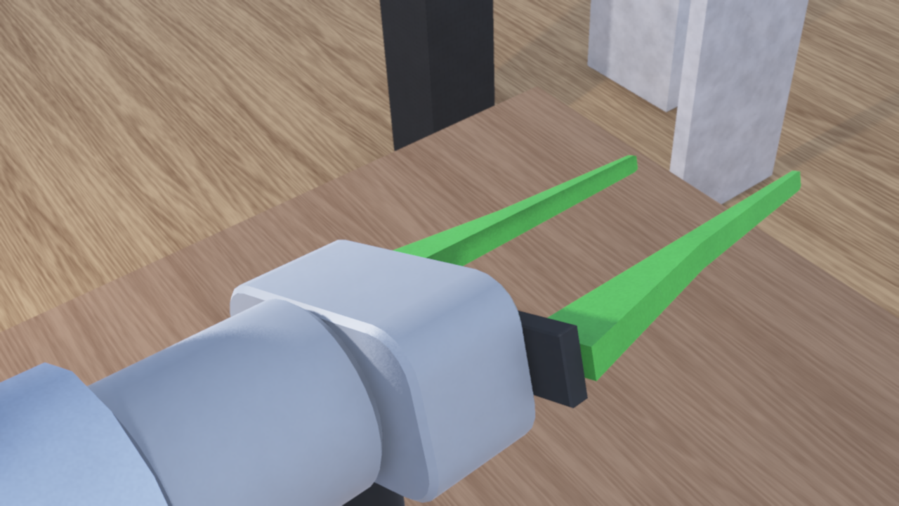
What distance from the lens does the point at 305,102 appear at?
2.29m

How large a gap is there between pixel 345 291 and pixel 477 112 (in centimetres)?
179.7

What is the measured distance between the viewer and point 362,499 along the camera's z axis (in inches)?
16.68

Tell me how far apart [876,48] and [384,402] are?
242.1 cm

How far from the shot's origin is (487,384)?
0.22m

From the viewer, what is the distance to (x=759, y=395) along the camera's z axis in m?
0.59

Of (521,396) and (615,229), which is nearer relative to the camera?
(521,396)

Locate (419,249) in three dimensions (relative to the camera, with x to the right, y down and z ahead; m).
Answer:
(-0.009, -0.001, 0.298)

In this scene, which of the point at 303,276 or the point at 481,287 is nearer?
the point at 481,287

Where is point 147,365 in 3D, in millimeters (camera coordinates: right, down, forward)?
(-61, 23, 206)

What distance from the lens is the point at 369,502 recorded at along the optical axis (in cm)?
42.8

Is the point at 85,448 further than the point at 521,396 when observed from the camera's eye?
No

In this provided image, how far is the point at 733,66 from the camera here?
68.45 inches

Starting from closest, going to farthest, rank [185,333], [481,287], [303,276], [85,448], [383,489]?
1. [85,448]
2. [481,287]
3. [303,276]
4. [383,489]
5. [185,333]

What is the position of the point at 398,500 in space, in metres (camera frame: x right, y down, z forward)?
(-0.022, 0.109, 0.450)

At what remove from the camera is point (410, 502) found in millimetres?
543

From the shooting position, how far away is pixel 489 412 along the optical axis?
0.22m

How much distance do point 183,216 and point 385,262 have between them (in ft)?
6.03

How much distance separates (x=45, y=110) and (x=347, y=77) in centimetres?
68.5

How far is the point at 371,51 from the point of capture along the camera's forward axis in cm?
245.0

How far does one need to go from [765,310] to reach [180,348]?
1.627 feet

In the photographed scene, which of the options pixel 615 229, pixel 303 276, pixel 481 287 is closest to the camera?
pixel 481 287

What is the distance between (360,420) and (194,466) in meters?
0.04
